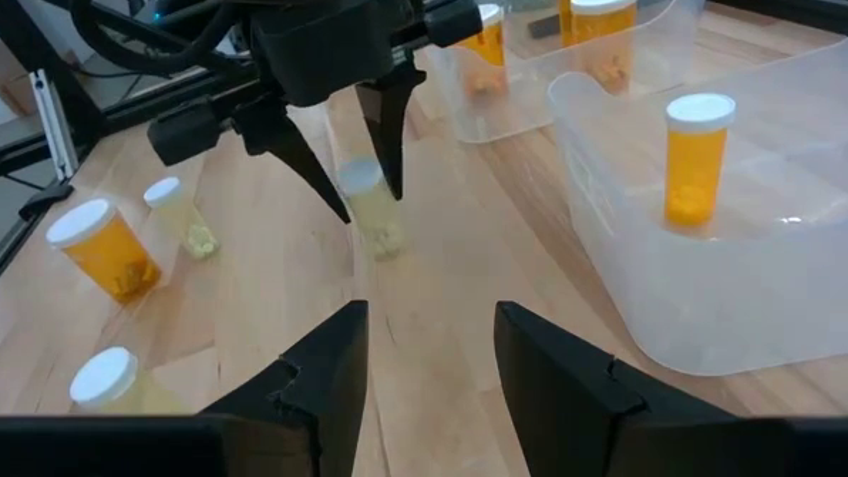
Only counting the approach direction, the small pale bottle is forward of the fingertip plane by 16.0 centimetres.
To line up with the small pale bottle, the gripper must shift left.
